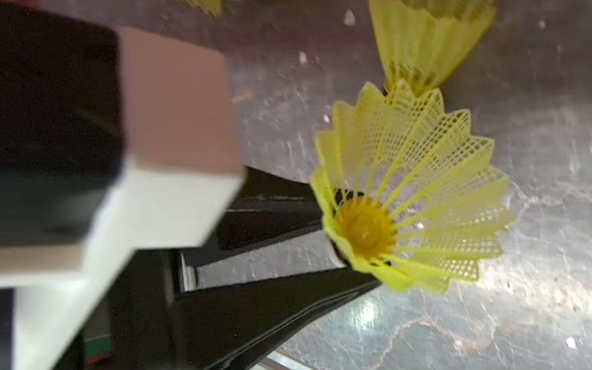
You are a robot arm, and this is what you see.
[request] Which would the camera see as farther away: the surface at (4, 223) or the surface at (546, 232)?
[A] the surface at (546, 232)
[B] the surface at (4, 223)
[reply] A
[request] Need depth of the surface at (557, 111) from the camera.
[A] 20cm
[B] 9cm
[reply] A
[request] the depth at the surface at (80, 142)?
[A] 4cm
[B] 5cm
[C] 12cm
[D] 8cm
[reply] D
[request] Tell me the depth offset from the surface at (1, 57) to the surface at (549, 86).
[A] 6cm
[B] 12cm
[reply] B
